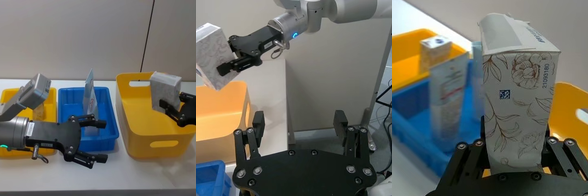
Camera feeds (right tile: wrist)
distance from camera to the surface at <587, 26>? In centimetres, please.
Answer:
approximately 46.5 cm
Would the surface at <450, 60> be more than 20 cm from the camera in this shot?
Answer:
yes
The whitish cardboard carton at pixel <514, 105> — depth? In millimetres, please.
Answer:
approximately 120 mm
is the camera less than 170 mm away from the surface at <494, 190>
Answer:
yes
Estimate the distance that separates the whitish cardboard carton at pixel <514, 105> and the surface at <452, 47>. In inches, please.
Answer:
approximately 19.4 in
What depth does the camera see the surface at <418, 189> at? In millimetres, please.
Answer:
approximately 374 mm
